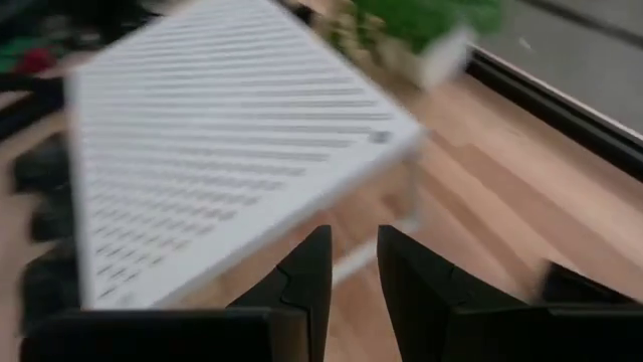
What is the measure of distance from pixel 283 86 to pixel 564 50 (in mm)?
1746

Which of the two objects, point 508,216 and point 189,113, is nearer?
point 189,113

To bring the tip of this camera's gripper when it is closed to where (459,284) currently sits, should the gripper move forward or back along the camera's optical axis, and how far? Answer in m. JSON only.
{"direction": "back", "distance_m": 0.045}

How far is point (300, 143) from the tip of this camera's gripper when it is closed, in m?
0.110

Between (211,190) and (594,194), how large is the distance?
311mm

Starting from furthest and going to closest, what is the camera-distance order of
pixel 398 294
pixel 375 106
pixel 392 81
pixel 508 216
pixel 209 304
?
pixel 392 81
pixel 209 304
pixel 508 216
pixel 375 106
pixel 398 294

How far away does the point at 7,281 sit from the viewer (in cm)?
39.2

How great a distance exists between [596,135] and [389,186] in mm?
190

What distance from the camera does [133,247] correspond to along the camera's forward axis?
0.195 metres

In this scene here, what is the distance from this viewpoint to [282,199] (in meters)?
0.187

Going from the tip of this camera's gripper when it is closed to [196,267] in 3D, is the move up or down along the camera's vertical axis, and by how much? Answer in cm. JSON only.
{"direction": "down", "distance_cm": 2.8}

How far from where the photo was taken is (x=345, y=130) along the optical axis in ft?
0.668

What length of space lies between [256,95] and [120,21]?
50.1 cm

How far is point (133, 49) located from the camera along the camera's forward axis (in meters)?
0.338

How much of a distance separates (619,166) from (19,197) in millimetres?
736

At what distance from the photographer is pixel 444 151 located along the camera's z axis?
1.109ft

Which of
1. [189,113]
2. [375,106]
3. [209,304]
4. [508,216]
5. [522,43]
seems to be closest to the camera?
[375,106]

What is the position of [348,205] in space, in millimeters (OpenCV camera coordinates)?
(22, 23, 331)

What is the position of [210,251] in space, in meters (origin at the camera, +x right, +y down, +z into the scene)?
(-0.064, 0.038, 0.179)

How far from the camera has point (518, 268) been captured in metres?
0.260

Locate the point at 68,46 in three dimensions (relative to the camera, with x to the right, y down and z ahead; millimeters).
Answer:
(-354, -186, 441)

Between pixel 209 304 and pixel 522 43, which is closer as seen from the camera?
pixel 209 304

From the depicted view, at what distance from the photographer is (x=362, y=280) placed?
287 millimetres

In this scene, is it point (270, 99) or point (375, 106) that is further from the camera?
point (270, 99)

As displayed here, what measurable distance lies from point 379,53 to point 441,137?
11.5cm

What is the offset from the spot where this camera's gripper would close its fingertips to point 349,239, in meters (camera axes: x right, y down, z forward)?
(0.011, 0.036, 0.201)

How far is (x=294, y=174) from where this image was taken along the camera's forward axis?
19.4 cm
